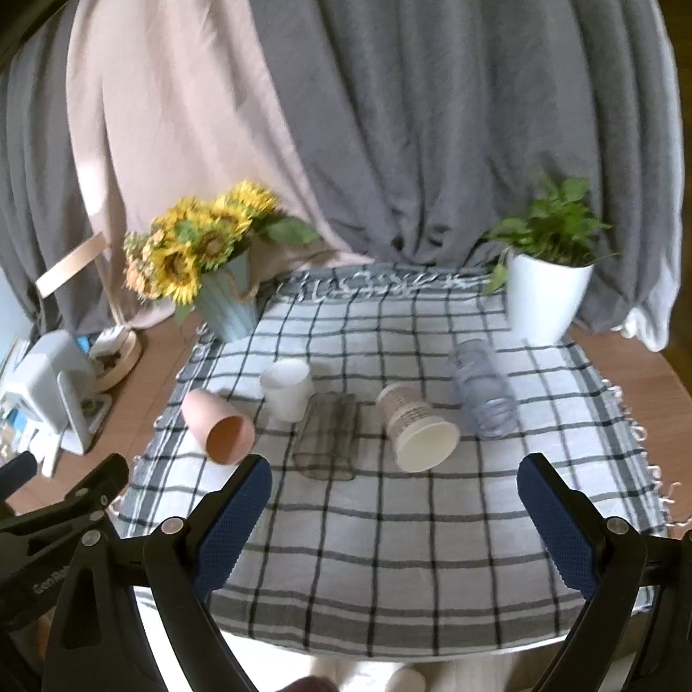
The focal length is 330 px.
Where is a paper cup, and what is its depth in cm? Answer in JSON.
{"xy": [418, 426], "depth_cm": 32.7}
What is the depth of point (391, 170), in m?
0.483
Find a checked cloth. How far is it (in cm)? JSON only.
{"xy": [400, 533], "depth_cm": 30.7}
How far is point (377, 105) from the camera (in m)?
0.392
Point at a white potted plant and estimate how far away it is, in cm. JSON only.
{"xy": [546, 277], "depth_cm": 41.3}
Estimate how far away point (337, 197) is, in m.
0.570
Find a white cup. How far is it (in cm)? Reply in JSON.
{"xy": [286, 389], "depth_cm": 37.4}
